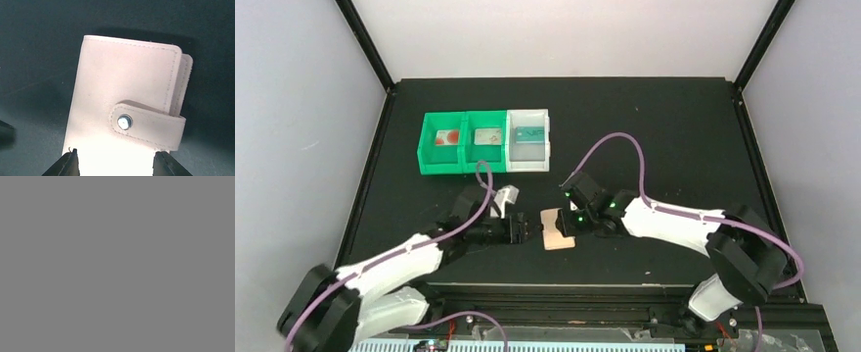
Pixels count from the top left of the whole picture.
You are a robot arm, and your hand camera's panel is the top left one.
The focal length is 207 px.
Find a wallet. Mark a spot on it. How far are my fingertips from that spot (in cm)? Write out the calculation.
Where the fingertips would meet: pixel (116, 162), depth ≈ 9.6 cm
Wallet: pixel (125, 98), depth ≈ 13.8 cm
Forward = object depth - fingertip depth = 13.8 - 9.6 = 4.2 cm
Right of the fingertips ≈ 0.8 cm
Down from the fingertips ≈ -2.8 cm
Total distance = √(forward² + right² + down²) = √(4.2² + 0.8² + (-2.8)²) = 5.1 cm
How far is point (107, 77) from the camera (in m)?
0.14
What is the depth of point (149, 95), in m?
0.13
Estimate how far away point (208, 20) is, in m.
0.13
